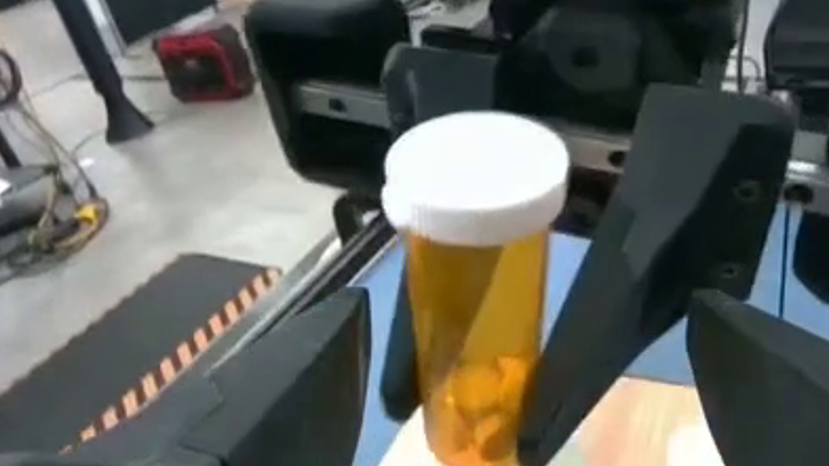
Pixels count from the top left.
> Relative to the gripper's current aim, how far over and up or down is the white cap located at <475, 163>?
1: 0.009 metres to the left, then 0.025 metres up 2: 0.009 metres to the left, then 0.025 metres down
1
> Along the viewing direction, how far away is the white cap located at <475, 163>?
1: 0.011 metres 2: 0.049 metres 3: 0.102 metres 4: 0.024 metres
3
